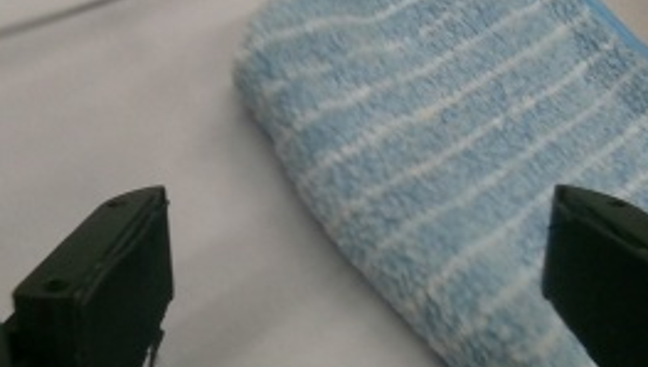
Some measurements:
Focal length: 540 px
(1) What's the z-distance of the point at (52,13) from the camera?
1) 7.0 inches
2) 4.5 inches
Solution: 1)
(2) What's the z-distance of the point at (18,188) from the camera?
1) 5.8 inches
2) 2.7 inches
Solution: 1)
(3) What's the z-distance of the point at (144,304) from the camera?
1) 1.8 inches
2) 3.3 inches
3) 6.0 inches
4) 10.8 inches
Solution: 2)
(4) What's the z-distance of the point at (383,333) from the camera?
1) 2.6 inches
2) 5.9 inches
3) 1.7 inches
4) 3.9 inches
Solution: 2)
